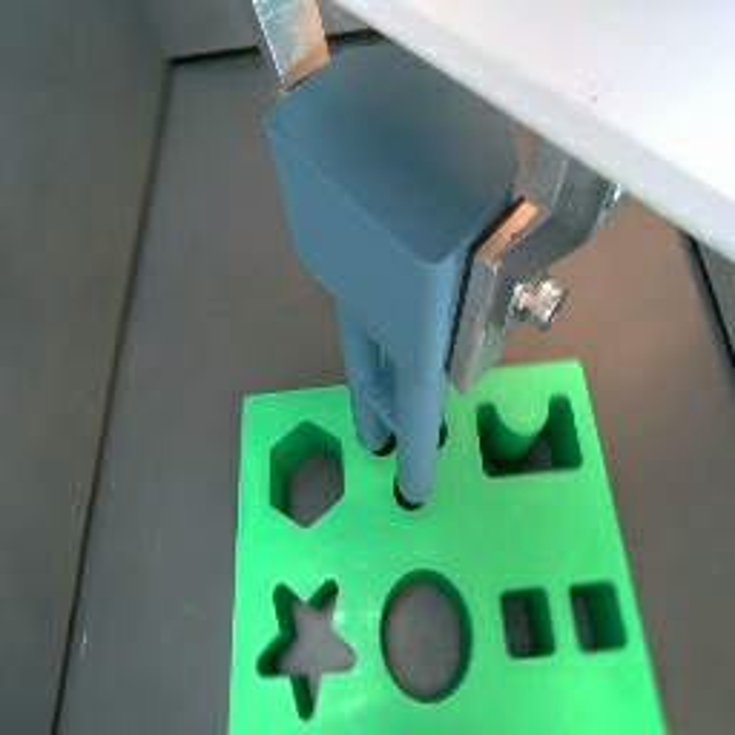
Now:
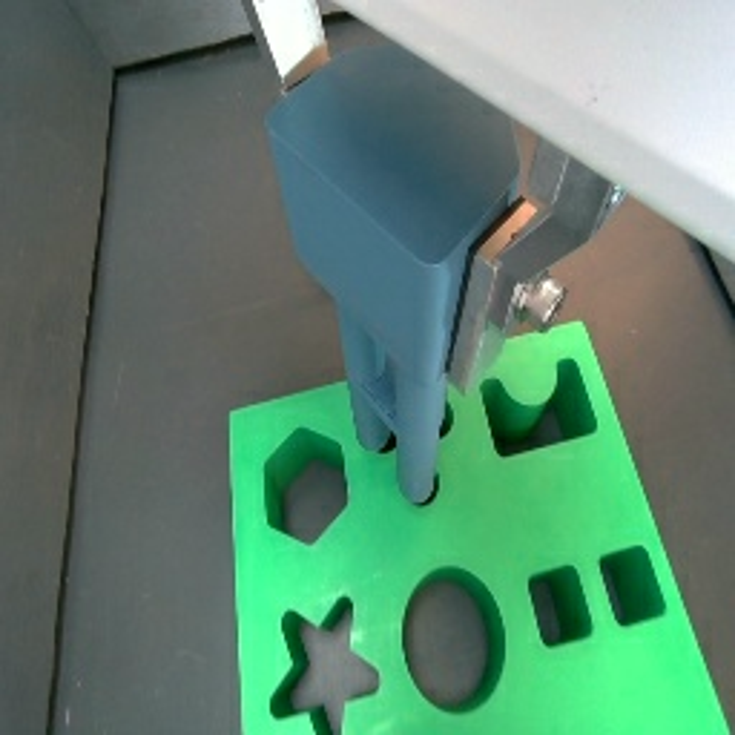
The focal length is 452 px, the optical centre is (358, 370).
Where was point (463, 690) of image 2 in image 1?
[434, 685]
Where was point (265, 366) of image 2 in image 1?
[282, 358]
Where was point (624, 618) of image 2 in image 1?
[592, 646]
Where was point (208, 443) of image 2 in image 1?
[224, 421]
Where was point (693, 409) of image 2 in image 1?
[684, 460]
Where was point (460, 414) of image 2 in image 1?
[454, 431]
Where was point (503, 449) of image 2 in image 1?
[494, 469]
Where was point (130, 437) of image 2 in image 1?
[155, 405]
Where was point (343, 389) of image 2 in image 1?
[346, 389]
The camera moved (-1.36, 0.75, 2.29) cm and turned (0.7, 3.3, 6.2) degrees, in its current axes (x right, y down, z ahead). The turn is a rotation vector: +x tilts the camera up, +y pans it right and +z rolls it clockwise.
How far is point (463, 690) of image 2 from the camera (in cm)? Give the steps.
Same point in image 1: (434, 685)
Lens distortion: small, but non-square pixels can throw off triangulation
Depth: about 26.3 cm
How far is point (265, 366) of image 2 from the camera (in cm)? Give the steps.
Same point in image 1: (282, 358)
Lens distortion: small
With the camera's turn undone = (282, 358) rotated by (-0.7, -3.3, -6.2) degrees = (254, 373)
Parallax in x = 254 - 265 = -11 px
Pixels from centre = 254 - 358 = -104 px
Depth = (focal length * move right - pixels from centre * move ahead) / parallax = (452 * (-1.36) - (-104) * 2.29) / (-11) = (-614.72 - (-238.16)) / (-11) = -376.56 / (-11) = 34.2 cm
